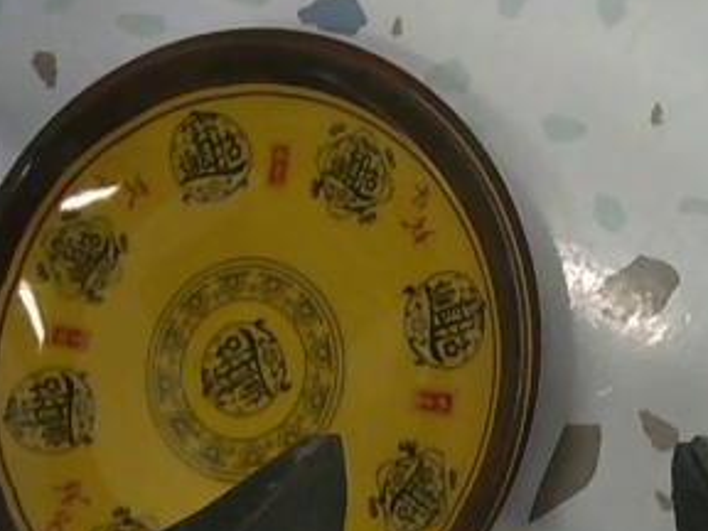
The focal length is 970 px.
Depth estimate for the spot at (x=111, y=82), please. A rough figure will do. 26 centimeters
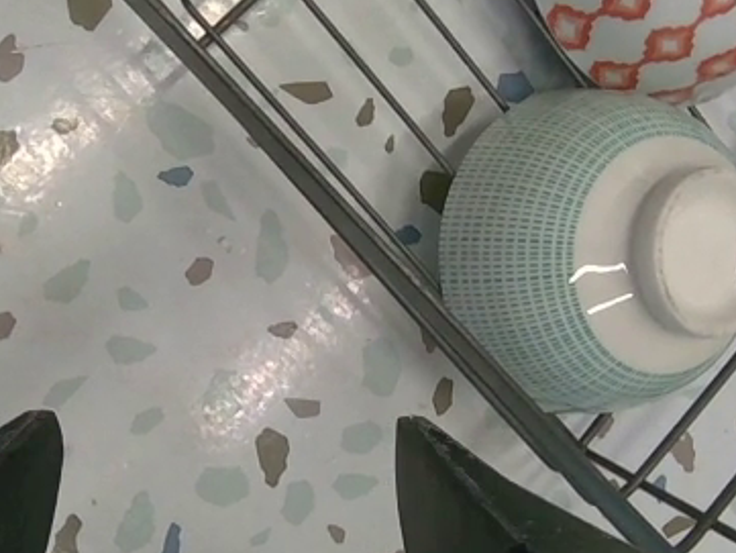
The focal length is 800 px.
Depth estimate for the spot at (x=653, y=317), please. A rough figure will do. 24 centimeters
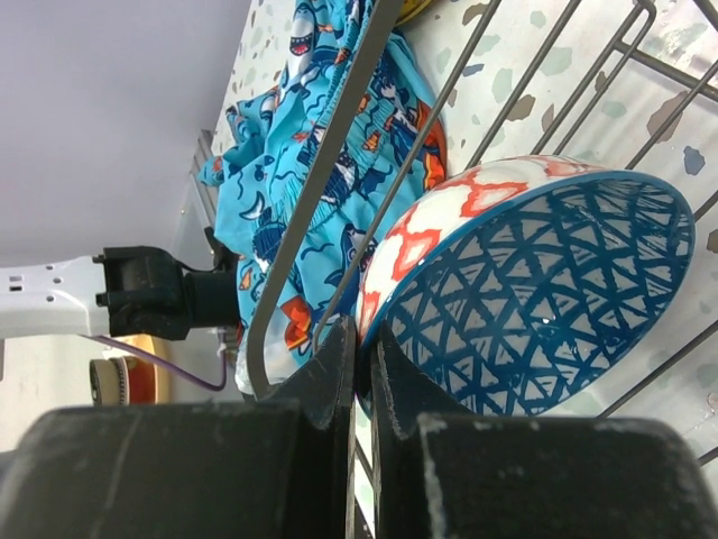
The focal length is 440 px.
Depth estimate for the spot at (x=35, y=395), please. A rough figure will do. 194 centimeters
